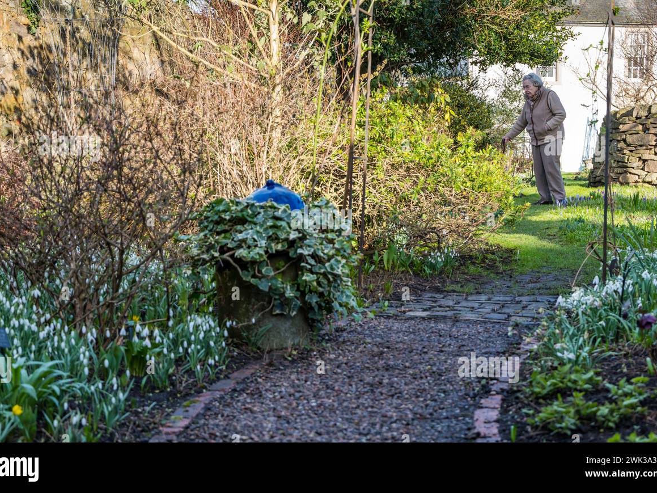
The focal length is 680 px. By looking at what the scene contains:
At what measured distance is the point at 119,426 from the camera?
3014mm

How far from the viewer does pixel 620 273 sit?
5148 millimetres

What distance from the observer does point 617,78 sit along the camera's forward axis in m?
18.5

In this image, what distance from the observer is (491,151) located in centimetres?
920

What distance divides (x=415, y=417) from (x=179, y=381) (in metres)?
1.25

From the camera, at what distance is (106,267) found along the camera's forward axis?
3.96 metres

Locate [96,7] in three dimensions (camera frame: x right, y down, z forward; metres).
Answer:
(-3.53, -3.63, 10.33)

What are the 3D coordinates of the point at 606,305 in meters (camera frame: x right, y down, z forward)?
(1.72, 0.37, 4.23)

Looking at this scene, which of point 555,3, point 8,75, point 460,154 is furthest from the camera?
point 555,3

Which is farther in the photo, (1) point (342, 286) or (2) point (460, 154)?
(2) point (460, 154)

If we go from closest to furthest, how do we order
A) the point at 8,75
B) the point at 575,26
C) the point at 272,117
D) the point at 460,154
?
the point at 272,117 → the point at 460,154 → the point at 8,75 → the point at 575,26

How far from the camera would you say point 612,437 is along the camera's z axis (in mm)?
2739

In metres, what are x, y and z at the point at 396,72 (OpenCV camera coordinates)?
(1.11, -2.83, 11.10)

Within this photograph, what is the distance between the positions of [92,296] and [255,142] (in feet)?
8.85

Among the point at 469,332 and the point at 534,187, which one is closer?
the point at 469,332

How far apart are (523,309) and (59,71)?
727 cm

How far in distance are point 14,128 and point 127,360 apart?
7297 millimetres

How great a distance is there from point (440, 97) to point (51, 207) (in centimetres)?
710

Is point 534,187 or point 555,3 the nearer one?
point 555,3

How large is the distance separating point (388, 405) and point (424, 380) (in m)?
0.44

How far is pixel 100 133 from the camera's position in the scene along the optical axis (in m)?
3.97

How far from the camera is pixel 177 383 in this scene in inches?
137

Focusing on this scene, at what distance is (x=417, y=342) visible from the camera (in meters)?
4.55
